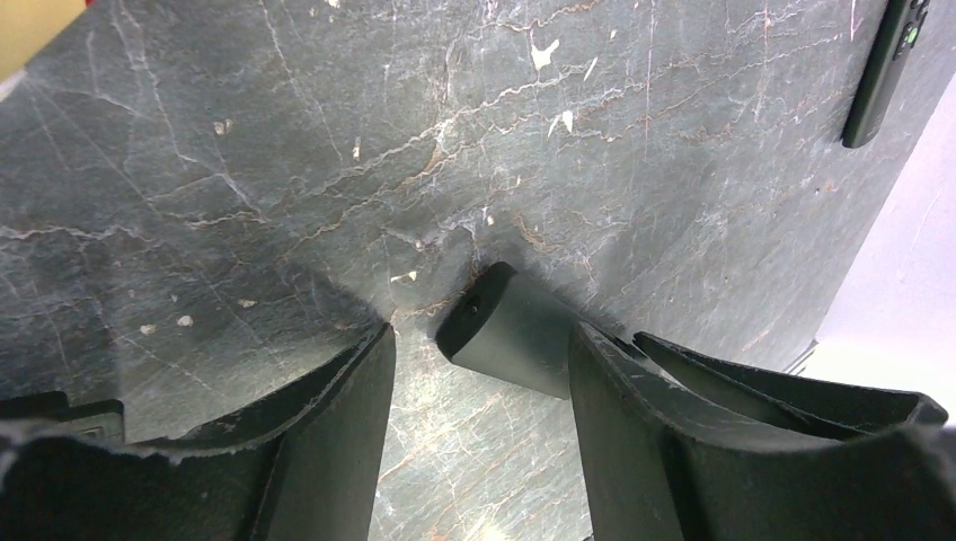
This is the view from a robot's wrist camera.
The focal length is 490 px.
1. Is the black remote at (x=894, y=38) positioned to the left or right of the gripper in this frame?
Right.
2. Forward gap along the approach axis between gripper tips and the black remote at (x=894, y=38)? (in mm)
~218 millimetres.
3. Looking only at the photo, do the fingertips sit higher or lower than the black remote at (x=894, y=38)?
Lower.
